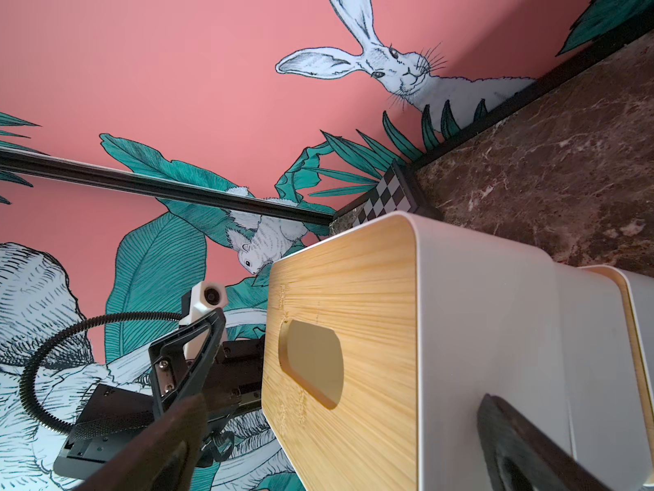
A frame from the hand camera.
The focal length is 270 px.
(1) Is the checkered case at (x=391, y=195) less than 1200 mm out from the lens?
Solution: yes
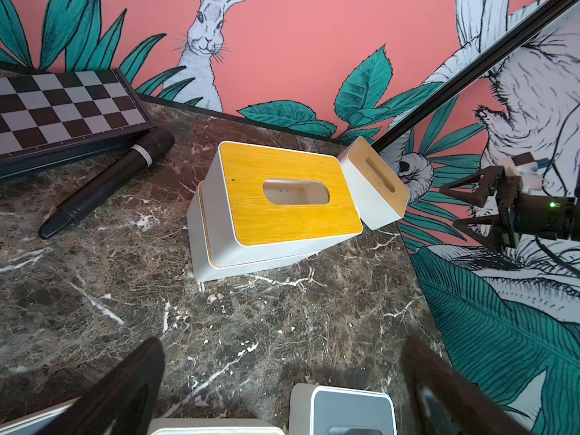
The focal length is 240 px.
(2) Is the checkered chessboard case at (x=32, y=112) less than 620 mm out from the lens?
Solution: yes
